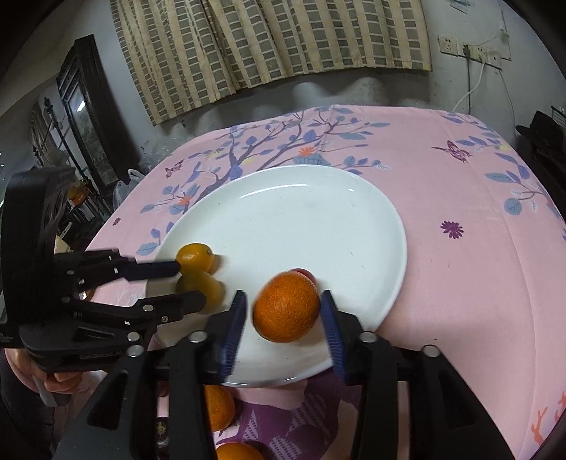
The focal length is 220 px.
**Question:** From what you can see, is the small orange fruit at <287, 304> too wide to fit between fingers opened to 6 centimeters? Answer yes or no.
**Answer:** No

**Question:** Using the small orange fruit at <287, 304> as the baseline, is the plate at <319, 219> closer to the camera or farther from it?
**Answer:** Farther

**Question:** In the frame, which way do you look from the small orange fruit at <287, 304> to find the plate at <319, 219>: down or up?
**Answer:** Up

